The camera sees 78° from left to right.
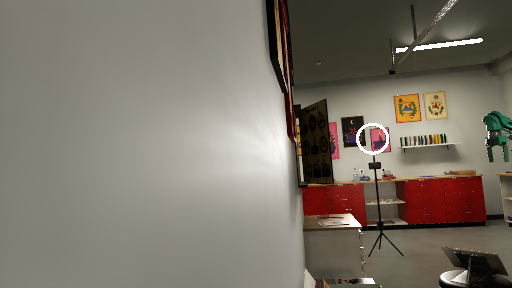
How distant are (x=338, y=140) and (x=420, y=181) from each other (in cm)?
160.8

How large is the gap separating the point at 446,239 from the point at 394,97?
2.726 meters

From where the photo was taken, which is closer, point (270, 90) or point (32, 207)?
point (32, 207)

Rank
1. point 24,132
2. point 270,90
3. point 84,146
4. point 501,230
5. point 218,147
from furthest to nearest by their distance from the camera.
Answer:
1. point 501,230
2. point 270,90
3. point 218,147
4. point 84,146
5. point 24,132

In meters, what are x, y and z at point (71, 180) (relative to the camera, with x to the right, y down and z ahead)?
(-0.059, 0.012, 0.102)

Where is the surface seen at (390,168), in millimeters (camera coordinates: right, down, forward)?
(2557, 466, 6072)

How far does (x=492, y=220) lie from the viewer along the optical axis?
18.605 feet

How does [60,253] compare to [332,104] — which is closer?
[60,253]

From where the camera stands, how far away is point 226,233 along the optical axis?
0.279 metres

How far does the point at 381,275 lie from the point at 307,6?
2926mm

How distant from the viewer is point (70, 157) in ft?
0.337

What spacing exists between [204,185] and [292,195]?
3.780 feet

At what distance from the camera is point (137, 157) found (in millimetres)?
143

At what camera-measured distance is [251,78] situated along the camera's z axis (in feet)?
1.625

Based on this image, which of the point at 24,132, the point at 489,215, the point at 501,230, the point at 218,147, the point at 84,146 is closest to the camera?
the point at 24,132

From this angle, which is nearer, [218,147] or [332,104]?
[218,147]

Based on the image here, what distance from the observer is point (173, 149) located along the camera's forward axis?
183 mm

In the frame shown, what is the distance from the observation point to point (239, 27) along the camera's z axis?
16.86 inches

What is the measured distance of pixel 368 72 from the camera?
19.609 ft

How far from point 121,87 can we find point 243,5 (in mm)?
390

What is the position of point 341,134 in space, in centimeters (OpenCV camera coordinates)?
(167.5, -18.6, 625.9)

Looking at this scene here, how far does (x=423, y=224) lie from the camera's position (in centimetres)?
542.6

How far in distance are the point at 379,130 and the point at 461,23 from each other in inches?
96.75
